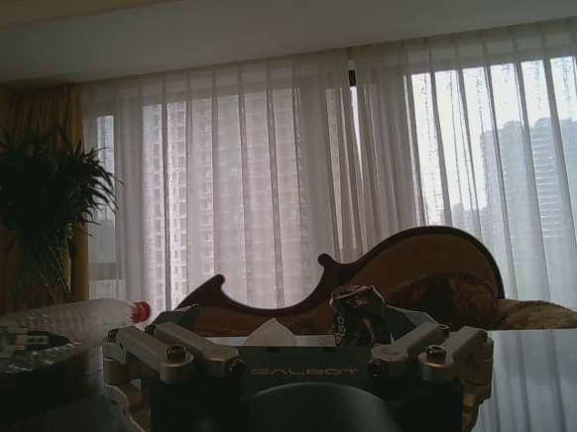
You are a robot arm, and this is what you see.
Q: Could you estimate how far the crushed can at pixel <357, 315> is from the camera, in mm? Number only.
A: 466
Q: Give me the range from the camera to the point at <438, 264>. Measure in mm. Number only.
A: 1783
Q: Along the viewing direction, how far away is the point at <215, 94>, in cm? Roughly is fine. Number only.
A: 275
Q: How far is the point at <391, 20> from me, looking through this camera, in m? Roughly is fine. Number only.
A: 2.23
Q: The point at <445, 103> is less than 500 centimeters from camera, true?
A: yep
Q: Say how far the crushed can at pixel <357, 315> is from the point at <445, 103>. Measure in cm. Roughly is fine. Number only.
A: 246
